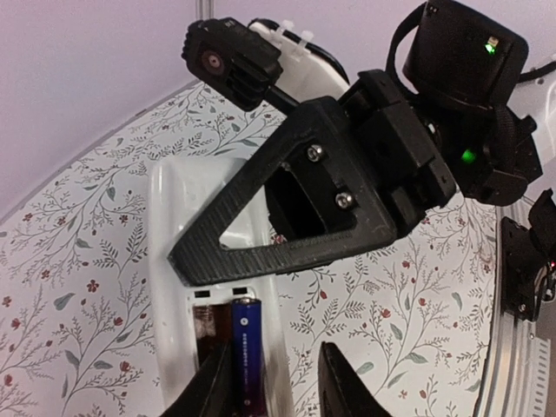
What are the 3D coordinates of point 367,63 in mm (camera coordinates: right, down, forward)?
(181, -275, 519)

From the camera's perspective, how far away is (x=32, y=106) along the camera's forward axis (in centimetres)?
35.2

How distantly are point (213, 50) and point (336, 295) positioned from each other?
0.290 m

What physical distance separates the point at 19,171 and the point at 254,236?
50.5 centimetres

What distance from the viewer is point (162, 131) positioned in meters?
0.515

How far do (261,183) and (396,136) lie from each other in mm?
53

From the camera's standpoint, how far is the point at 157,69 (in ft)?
1.879

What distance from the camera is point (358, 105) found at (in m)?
0.118

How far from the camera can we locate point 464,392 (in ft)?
0.821

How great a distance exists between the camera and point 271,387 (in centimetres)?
9.1

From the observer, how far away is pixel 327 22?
1.639 feet

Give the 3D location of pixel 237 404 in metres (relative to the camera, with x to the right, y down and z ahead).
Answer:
(-0.013, 0.068, 0.084)

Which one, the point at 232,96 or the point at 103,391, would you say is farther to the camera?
the point at 103,391

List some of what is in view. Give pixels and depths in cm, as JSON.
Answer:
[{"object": "white remote control", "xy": [165, 304], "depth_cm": 9.1}]

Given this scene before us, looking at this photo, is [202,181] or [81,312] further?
[81,312]

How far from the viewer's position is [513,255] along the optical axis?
371mm

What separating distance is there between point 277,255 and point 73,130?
1.745ft

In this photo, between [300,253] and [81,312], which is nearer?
[300,253]
